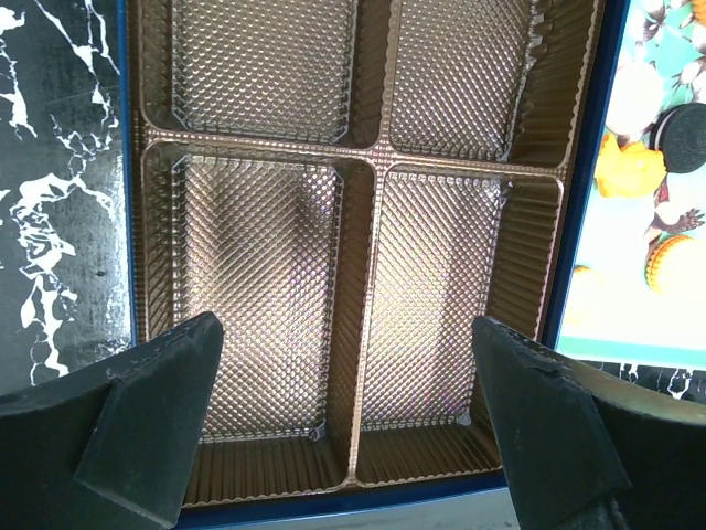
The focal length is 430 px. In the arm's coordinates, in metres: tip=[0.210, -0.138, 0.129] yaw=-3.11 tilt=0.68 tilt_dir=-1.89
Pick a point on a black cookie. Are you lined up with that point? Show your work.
Black cookie: at (677, 137)
Where the gripper would land, going straight down: (304, 263)
Error right in the picture ≈ 0.251 m
Error up in the picture ≈ 0.075 m
Picture right, in the arm's axes = (cos(yaw), sin(yaw)) = (cos(-3.11), sin(-3.11)) = (-1.000, -0.032)
Picture up, in the arm's axes = (-sin(yaw), cos(yaw)) = (0.032, -1.000)
Move = error right × picture right + error up × picture up = 0.251 × (-1.000, -0.032) + 0.075 × (0.032, -1.000) = (-0.249, -0.083) m
Target = tip + move = (0.210, -0.138) + (-0.249, -0.083) = (-0.039, -0.221) m
Distance to move = √((-0.249)² + (-0.083)²) = 0.262 m
Lined up (within 0.02 m)? 0.262 ≥ 0.02, so no
